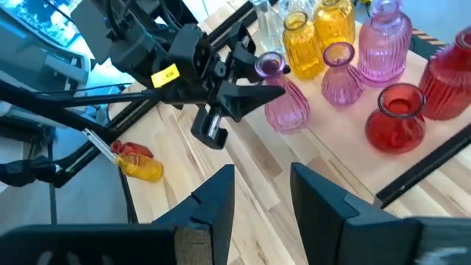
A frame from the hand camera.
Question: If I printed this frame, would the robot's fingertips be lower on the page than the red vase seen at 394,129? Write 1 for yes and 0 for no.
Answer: 1.

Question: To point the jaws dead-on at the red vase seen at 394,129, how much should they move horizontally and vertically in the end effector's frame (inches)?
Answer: Right: 6.7 in / down: 1.6 in.

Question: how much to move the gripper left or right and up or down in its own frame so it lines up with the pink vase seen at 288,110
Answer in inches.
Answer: Right: 2.3 in / down: 1.3 in.

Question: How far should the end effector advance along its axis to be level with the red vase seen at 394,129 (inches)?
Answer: Around 6.6 in.

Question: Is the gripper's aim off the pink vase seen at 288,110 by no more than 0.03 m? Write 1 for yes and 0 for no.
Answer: 0

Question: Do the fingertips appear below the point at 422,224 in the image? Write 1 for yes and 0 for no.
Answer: 0.

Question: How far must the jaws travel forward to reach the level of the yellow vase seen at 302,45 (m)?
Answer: Around 0.296 m.

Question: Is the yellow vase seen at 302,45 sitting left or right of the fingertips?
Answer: Right.

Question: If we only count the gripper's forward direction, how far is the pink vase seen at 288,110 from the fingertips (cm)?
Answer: Around 23.8 cm.

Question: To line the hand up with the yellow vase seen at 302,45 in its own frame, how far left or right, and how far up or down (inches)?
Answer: Right: 3.3 in / up: 2.1 in.

